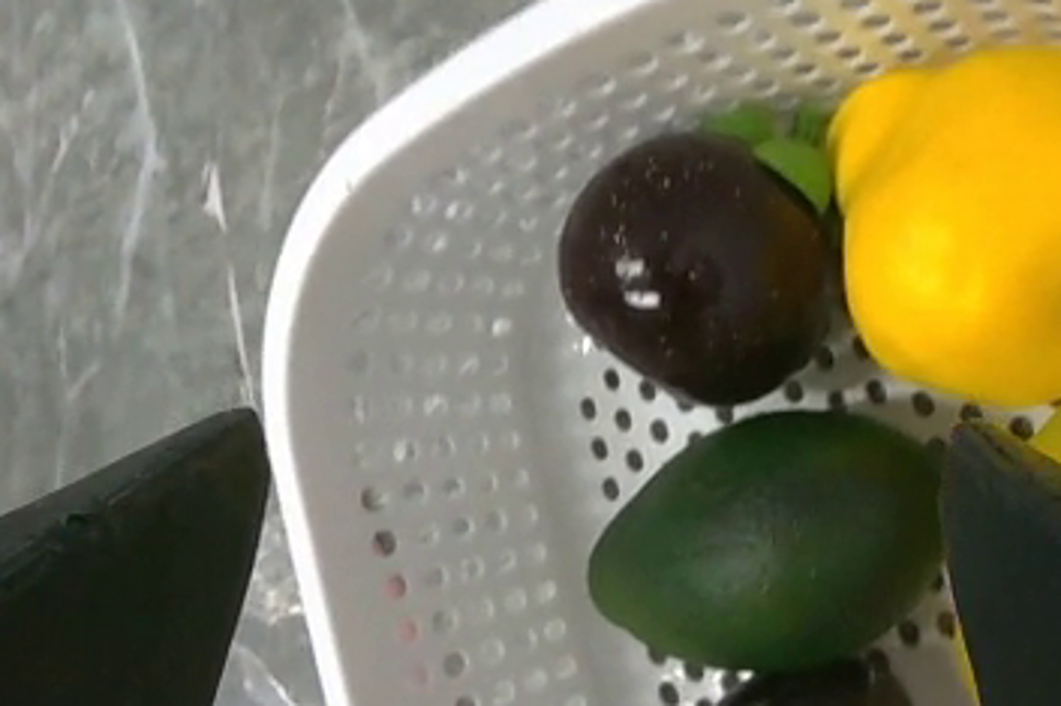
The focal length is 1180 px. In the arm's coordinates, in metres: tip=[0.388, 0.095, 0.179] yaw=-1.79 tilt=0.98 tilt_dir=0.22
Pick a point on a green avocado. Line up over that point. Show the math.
Green avocado: pixel (782, 542)
Spot straight below the gripper: (904, 379)
Gap right in the image ≈ -0.025 m
Gap up in the image ≈ -0.035 m
Image right, in the arm's axes = (cos(yaw), sin(yaw)) = (cos(-1.79), sin(-1.79)) = (-0.217, -0.976)
Image up, in the arm's axes = (-sin(yaw), cos(yaw)) = (0.976, -0.217)
Move = gap right × image right + gap up × image up = -0.025 × (-0.217, -0.976) + (-0.035) × (0.976, -0.217) = (-0.029, 0.032) m
Target = tip + move = (0.388, 0.095) + (-0.029, 0.032) = (0.359, 0.127) m
Length of the move = √((-0.029)² + 0.032²) = 0.043 m
Lined up before the move (within 0.02 m)? 0.043 ≥ 0.02, so no
